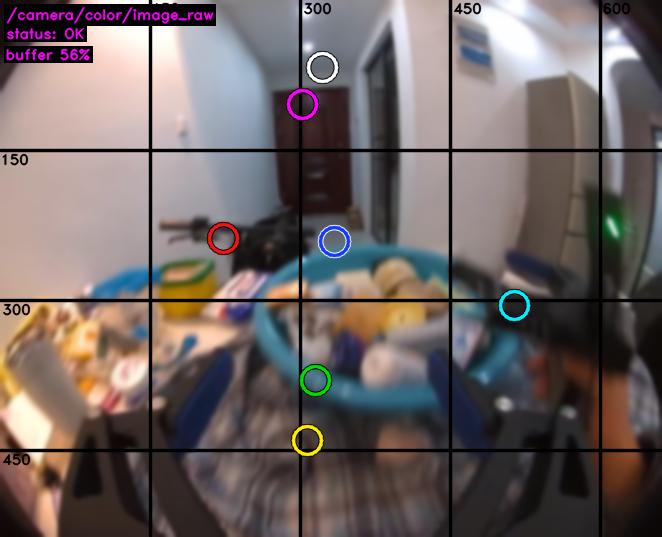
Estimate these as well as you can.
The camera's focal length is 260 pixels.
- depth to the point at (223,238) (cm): 67.1
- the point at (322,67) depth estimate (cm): 278.0
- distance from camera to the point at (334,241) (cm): 306.7
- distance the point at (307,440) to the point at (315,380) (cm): 8.2
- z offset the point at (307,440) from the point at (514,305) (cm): 9.2
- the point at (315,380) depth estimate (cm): 20.0
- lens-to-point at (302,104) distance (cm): 325.3
